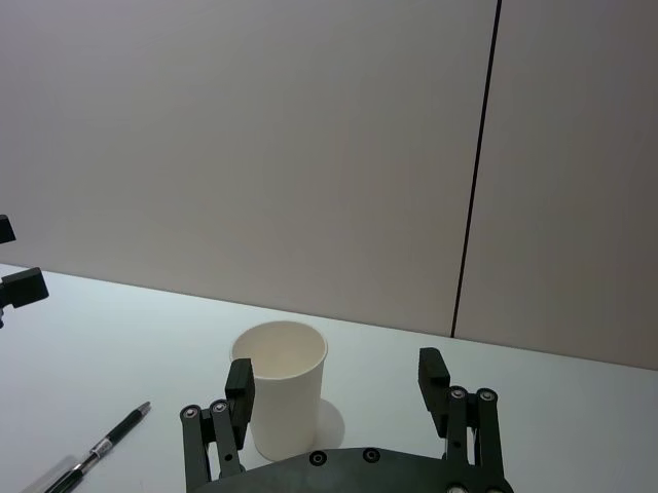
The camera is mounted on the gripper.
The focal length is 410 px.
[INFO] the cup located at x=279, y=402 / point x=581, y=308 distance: 435mm
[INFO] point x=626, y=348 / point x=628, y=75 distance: 360mm
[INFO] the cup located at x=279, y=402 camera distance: 369mm
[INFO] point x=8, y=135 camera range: 655mm
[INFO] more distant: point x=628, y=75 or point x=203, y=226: point x=203, y=226
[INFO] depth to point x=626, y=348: 556mm
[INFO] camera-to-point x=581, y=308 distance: 550mm
